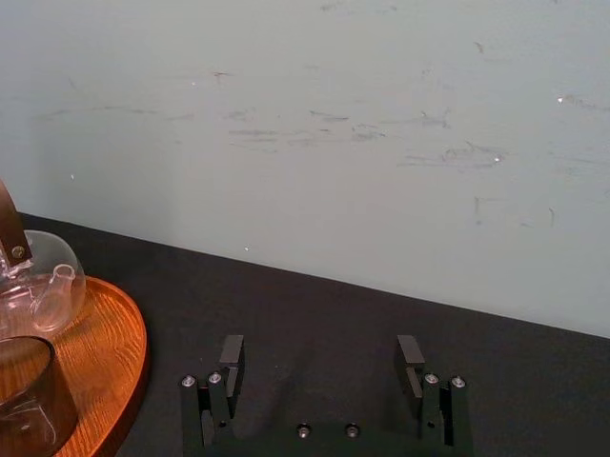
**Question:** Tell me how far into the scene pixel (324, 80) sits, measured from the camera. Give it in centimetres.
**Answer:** 35

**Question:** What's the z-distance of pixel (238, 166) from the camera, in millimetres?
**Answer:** 429

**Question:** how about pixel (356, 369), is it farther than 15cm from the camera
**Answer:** yes

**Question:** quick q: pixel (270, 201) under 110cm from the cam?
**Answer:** yes

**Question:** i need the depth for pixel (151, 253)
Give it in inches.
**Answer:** 19

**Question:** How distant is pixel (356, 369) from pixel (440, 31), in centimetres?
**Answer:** 29

